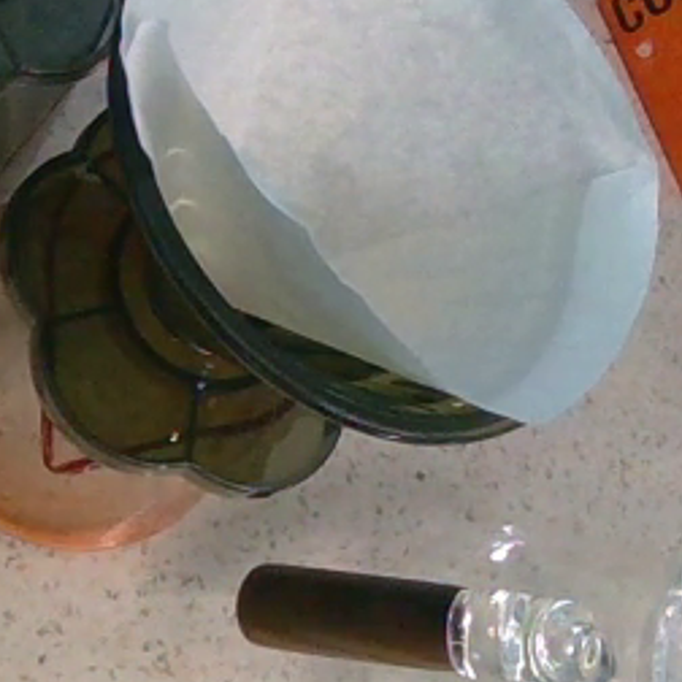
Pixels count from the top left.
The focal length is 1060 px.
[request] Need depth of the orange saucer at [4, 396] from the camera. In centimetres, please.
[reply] 29.4 cm
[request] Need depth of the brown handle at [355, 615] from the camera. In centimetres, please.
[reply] 26.1 cm
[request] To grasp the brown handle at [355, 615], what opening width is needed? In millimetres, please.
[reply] 21 mm
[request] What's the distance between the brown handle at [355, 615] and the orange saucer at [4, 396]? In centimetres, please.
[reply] 11.2 cm
